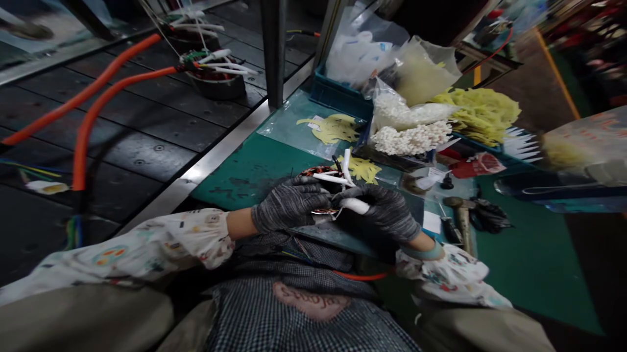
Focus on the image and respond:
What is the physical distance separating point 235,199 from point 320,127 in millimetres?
319

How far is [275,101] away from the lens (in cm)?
38.3

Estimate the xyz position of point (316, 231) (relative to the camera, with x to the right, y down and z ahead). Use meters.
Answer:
(0.010, 0.149, 0.317)

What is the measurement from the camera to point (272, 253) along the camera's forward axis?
1.344ft

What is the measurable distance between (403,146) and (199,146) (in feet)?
1.405

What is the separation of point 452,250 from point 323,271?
10.10 inches

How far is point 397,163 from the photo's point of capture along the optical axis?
15.94 inches

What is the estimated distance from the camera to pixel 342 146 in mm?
417

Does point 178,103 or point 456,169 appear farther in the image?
point 456,169

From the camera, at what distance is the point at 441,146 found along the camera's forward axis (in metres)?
0.434

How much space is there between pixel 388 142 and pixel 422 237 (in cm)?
21.8

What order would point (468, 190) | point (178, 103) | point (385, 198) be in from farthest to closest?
point (468, 190), point (178, 103), point (385, 198)

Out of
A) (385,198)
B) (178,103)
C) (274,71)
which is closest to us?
(385,198)

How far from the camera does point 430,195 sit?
41.9cm

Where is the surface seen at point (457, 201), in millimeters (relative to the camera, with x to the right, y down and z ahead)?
(379, 83, 398)

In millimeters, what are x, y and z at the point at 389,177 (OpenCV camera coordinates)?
(210, 3, 413)

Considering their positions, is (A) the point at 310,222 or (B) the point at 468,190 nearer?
(A) the point at 310,222

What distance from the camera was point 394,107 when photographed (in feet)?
0.931

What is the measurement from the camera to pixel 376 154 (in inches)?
15.90

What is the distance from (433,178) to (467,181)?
216mm

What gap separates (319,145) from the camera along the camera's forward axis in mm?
398

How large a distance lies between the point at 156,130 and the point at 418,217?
0.665m

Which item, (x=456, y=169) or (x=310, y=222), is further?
(x=456, y=169)
